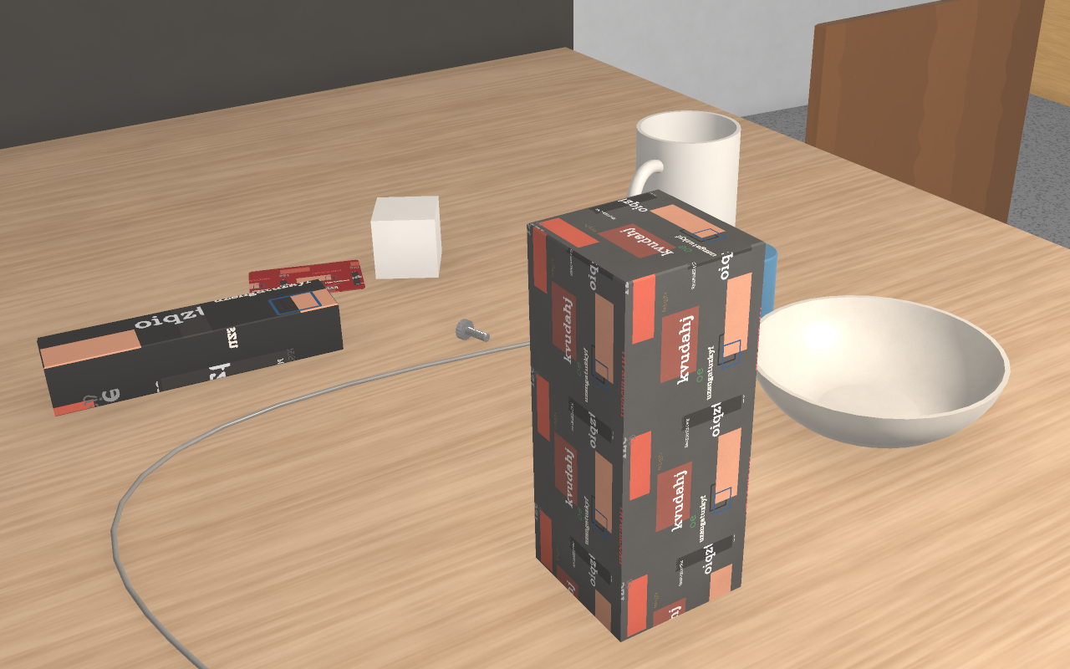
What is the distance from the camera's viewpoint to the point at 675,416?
1.759 feet

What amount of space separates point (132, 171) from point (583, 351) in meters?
0.77

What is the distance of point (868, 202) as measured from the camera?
1055 mm

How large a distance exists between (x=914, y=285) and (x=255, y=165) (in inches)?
24.50

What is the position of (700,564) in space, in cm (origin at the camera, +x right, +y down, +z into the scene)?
(7.9, 11.1, 58.6)

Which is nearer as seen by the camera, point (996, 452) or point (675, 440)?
point (675, 440)

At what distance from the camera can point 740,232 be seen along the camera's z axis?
53.2cm

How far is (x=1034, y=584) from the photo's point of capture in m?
0.61

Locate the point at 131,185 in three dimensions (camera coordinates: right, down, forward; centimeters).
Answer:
(-37.4, -13.8, 113.3)

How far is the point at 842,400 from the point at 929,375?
0.198 feet

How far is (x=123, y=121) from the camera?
1.28 metres

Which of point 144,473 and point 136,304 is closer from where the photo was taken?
point 144,473

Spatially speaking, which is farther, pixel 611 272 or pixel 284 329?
pixel 284 329

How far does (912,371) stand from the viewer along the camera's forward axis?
0.78 meters

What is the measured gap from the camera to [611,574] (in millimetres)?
567

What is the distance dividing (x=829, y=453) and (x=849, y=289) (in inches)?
8.87

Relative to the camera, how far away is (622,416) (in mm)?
520

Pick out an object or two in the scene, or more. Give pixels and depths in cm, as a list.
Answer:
- bowl (878, 369): 78.6 cm
